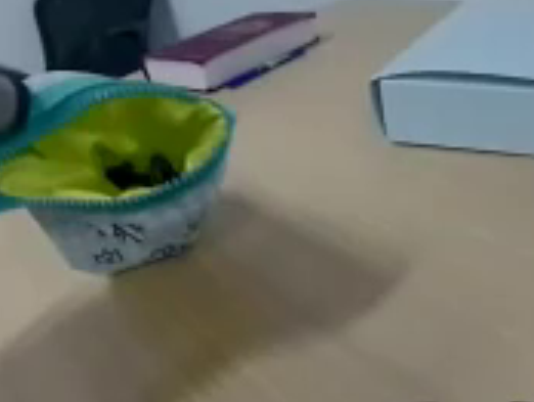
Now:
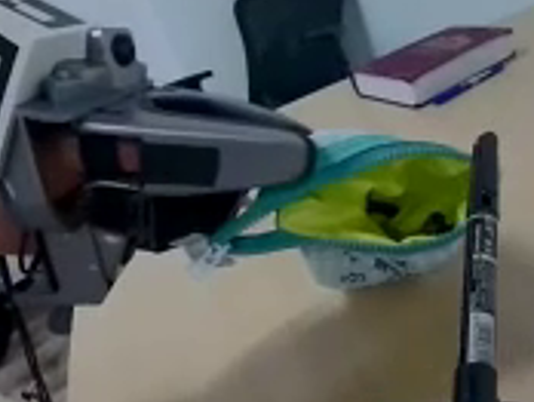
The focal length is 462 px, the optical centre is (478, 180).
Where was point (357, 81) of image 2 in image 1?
[148, 67]
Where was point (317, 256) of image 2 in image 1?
[60, 231]
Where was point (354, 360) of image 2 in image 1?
[113, 345]
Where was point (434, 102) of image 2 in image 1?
[228, 87]
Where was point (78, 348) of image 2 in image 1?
out of view
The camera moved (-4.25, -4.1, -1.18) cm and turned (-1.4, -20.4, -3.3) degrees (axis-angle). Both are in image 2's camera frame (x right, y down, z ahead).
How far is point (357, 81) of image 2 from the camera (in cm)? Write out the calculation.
In image 1: (148, 67)
Lens distortion: too large to triangulate
Depth: about 70.3 cm
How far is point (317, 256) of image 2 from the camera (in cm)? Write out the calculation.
In image 1: (60, 231)
Lens distortion: too large to triangulate
Depth: about 29.4 cm
